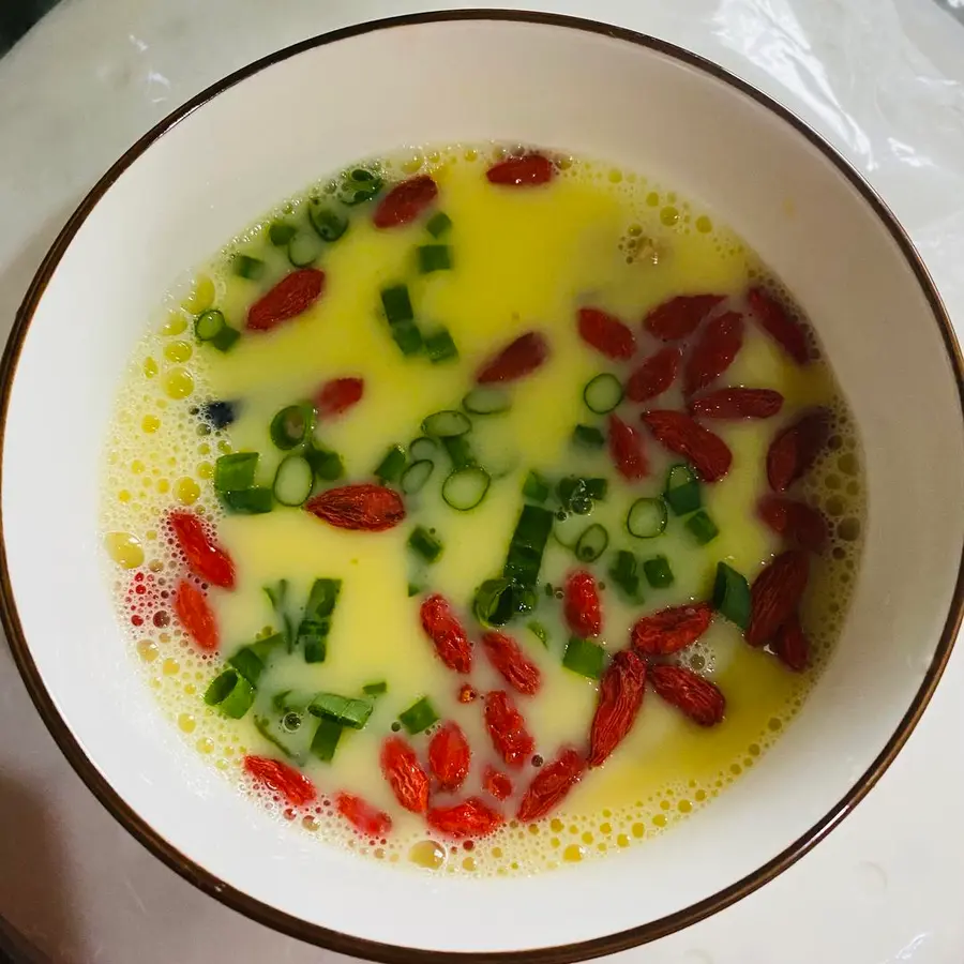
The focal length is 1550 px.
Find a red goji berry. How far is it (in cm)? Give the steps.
Location: (616, 705)
Opposite edges: (596, 766), (634, 652)
Apparent size = √((634 - 596)² + (766 - 652)²) = 120 px
Actual size ≈ 1.8 cm
Distance = focal length × actual size / apparent size = 1550 × 1.8 / 120 = 23.2 cm
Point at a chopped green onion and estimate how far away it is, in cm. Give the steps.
Location: (732, 596)
Opposite edges: (722, 562), (742, 629)
Apparent size = √((742 - 722)² + (629 - 562)²) = 70 px
Actual size ≈ 1.0 cm
Distance = focal length × actual size / apparent size = 1550 × 1.0 / 70 = 22.1 cm
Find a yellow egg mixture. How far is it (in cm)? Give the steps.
Location: (536, 432)
Opposite edges: (150, 335), (814, 673)
Apparent size = √((814 - 150)² + (673 - 335)²) = 745 px
Actual size ≈ 11.2 cm
Distance = focal length × actual size / apparent size = 1550 × 11.2 / 745 = 23.3 cm
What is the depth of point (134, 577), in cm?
23.0
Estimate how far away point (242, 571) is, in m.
0.231
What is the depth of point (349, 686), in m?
0.229
